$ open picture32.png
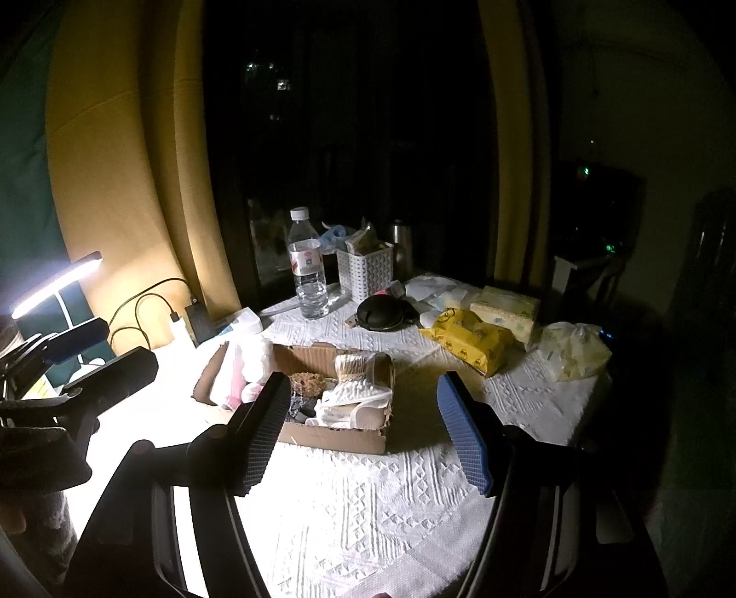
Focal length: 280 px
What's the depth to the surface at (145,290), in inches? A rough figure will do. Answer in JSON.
{"estimate_in": 16}
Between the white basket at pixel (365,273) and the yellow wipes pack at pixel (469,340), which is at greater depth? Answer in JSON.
{"estimate": "white basket"}
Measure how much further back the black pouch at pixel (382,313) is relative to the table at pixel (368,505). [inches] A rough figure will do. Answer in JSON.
{"estimate_in": 10}
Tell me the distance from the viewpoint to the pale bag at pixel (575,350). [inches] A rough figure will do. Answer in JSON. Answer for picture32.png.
{"estimate_in": 15}
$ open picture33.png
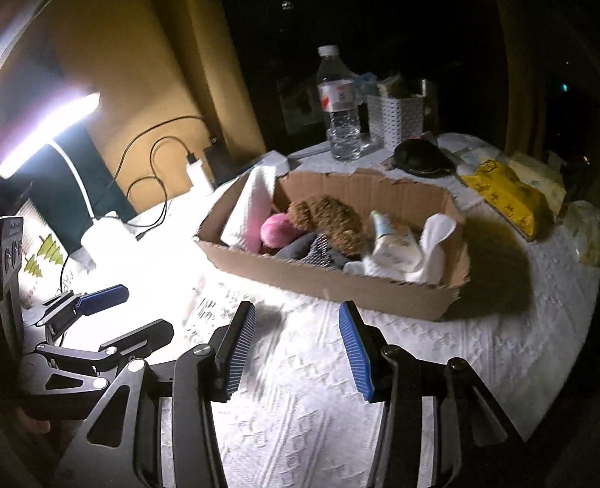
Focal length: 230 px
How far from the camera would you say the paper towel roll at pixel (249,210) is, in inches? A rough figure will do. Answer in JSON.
{"estimate_in": 10}
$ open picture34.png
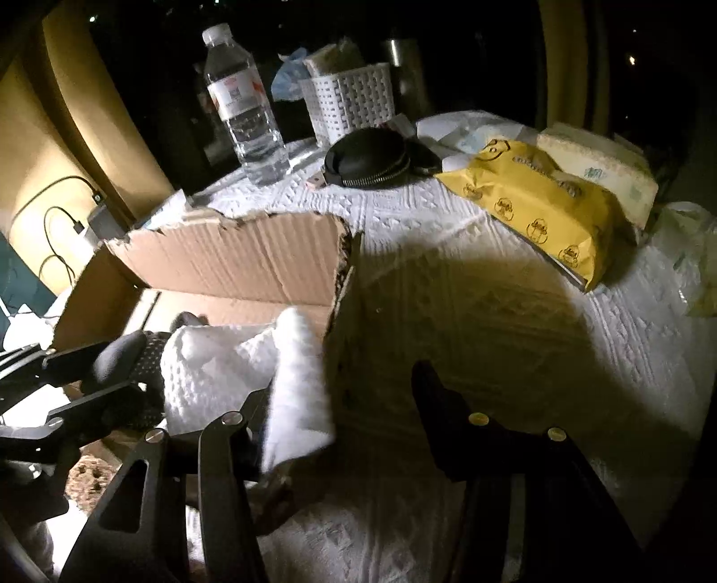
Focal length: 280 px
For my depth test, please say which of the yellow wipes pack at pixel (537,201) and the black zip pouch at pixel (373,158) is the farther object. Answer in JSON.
{"estimate": "black zip pouch"}
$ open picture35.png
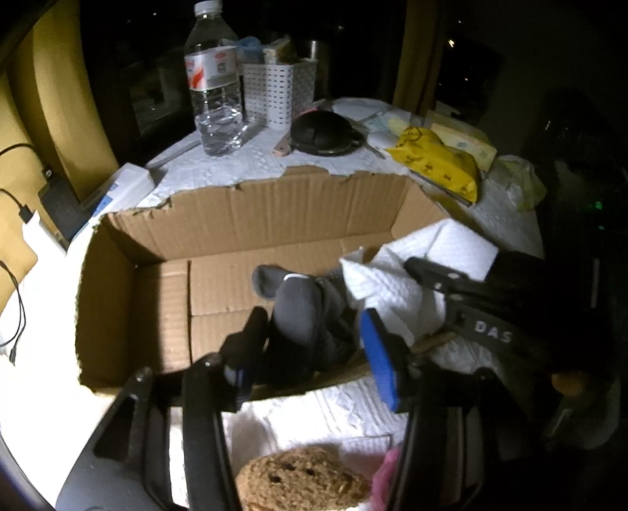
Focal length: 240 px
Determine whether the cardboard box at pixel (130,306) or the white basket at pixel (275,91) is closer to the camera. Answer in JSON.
{"estimate": "cardboard box"}
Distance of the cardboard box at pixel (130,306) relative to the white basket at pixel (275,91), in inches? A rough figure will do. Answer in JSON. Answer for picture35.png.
{"estimate_in": 14}
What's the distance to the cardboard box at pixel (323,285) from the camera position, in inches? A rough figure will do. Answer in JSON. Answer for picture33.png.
{"estimate_in": 8}
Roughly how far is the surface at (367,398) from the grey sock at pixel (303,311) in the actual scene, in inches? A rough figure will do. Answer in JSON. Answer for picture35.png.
{"estimate_in": 4}
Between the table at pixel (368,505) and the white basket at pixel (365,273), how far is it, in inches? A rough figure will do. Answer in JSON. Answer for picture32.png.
{"estimate_in": 17}
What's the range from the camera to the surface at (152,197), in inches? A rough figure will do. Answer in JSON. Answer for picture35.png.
{"estimate_in": 10}
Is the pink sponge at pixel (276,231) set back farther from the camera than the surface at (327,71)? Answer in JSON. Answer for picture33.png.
{"estimate": false}
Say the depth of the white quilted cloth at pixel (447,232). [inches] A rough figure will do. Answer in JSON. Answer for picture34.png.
{"estimate_in": 8}
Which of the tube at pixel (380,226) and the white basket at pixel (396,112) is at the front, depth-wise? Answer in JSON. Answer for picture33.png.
{"estimate": "tube"}
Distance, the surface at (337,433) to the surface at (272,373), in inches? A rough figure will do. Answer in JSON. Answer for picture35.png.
{"estimate_in": 3}
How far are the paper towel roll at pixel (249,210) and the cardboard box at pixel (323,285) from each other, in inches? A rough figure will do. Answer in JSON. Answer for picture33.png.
{"estimate_in": 5}
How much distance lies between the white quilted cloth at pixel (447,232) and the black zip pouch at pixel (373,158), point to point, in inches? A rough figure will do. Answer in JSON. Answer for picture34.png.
{"estimate_in": 4}
